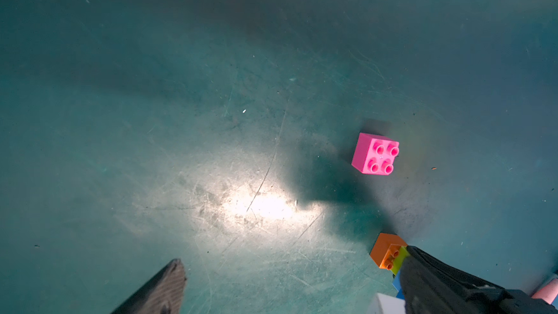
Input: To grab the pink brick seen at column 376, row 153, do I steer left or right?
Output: right
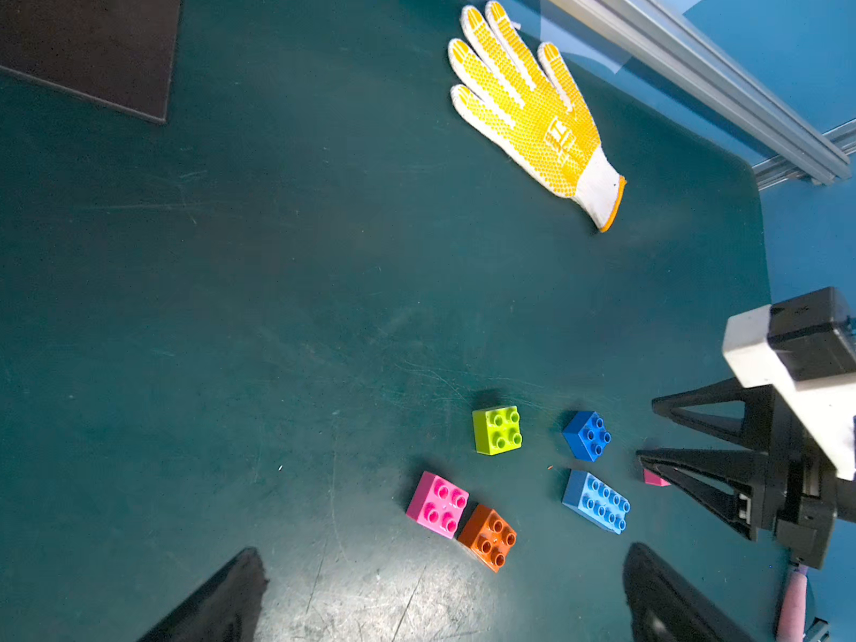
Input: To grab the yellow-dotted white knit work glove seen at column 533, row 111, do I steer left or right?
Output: right
